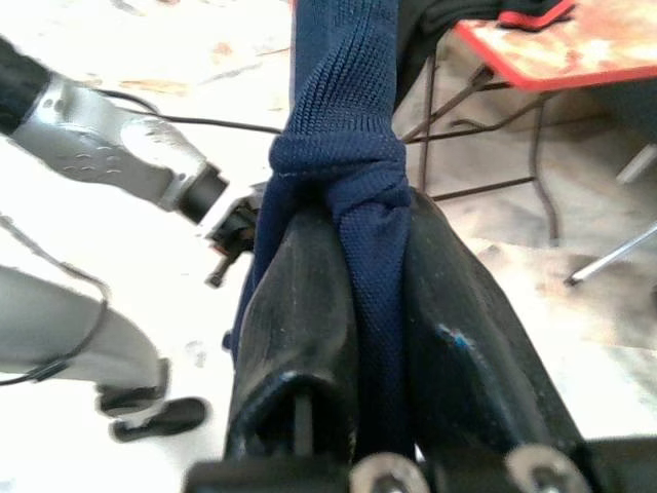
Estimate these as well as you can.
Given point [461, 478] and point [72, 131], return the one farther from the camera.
point [72, 131]
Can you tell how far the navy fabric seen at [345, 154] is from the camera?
7.3 cm
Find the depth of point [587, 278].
122.0 cm
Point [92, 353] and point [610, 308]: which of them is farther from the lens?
point [610, 308]
